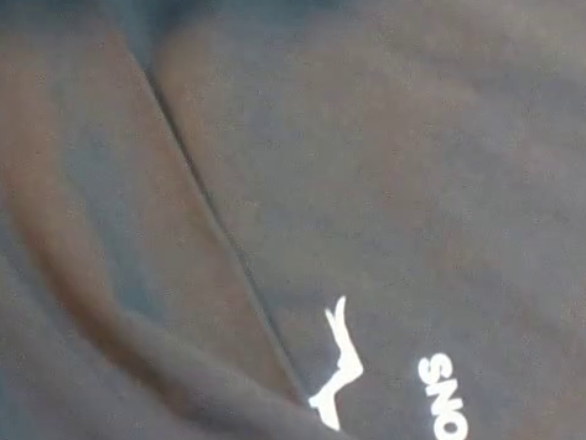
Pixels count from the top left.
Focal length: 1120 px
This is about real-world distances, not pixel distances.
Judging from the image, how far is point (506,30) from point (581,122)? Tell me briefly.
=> Point (506,30) and point (581,122) are 3.1 centimeters apart.
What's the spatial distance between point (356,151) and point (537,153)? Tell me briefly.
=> The distance separating point (356,151) and point (537,153) is roughly 5.0 centimeters.
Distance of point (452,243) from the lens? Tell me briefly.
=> In camera coordinates, point (452,243) has a depth of 28.4 centimeters.
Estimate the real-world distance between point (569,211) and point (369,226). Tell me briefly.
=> The estimated distance from point (369,226) to point (569,211) is 5.4 centimeters.
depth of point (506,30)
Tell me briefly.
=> Measured from the camera, point (506,30) is 30.4 centimeters away.
